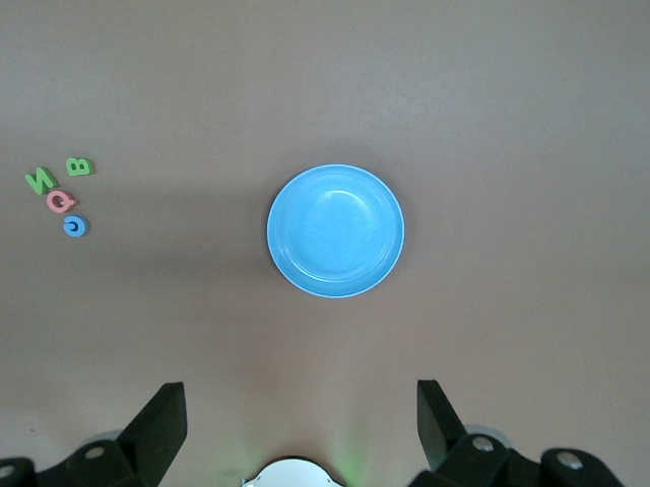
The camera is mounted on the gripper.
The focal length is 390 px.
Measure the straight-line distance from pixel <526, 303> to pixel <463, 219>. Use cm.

around 17.7 cm

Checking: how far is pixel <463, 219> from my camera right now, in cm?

around 58.6 cm

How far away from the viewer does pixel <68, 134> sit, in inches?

around 21.7 in

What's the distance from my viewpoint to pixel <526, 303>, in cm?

around 62.1 cm

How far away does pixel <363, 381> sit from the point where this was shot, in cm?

around 65.6 cm

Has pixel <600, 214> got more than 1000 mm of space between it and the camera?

no

